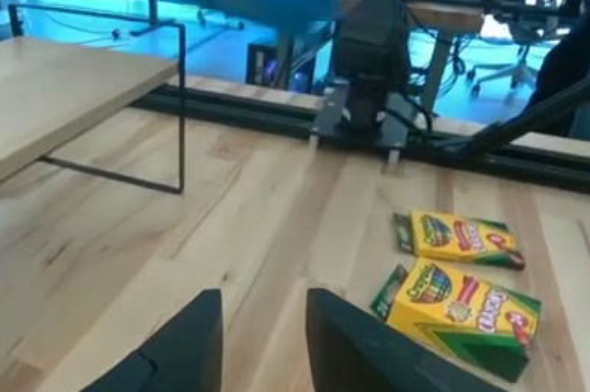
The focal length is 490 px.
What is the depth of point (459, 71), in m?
3.325
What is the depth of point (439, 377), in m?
0.066
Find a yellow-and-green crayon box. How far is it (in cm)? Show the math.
Location: (467, 317)
Opposite edges: (387, 283), (530, 343)
Size in pixels = √((530 − 387)² + (343 − 283)²) = 155 px
Physical size ≈ 11.4 cm
Depth = focal length × physical size / size in pixels = 490 × 11.4 / 155 = 36.0 cm
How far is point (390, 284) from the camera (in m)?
0.421
